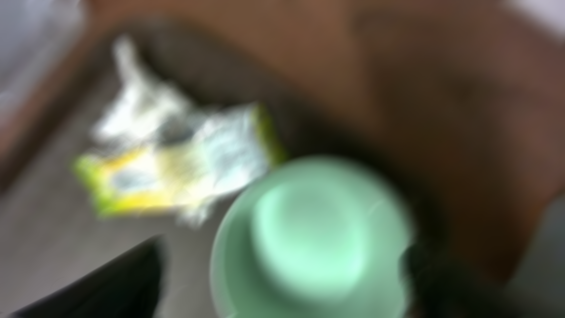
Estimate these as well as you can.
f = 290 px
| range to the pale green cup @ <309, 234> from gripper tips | 126 millimetres |
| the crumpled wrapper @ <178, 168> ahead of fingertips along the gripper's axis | 85 millimetres |
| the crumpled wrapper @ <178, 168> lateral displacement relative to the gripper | Left: 63 millimetres |
